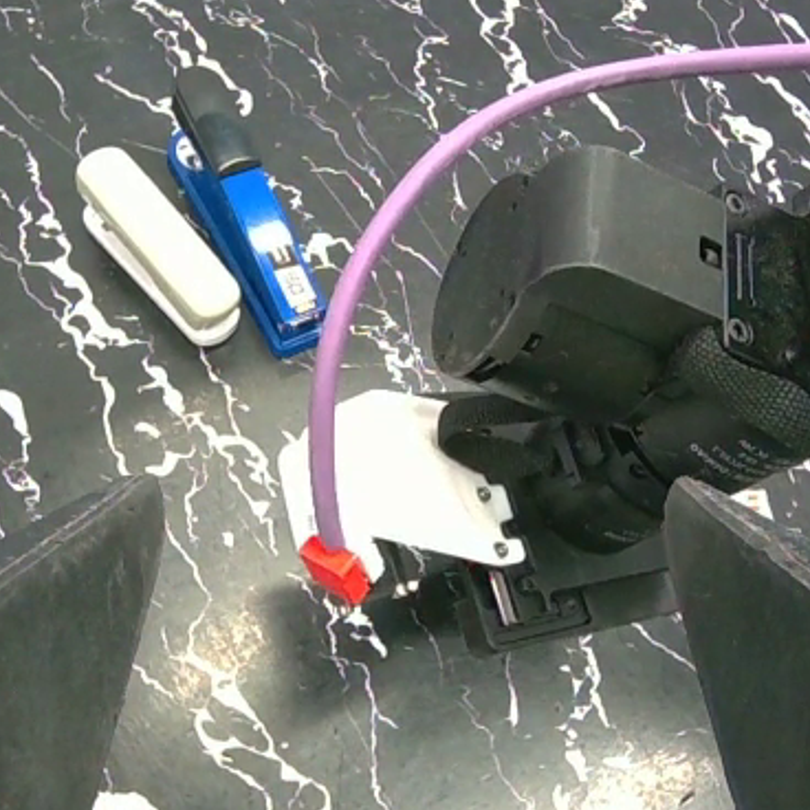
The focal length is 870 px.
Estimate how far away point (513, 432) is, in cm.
29.1
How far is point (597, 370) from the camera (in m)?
0.217
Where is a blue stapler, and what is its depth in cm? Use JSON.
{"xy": [212, 157], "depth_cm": 43.3}
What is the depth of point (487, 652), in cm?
30.0
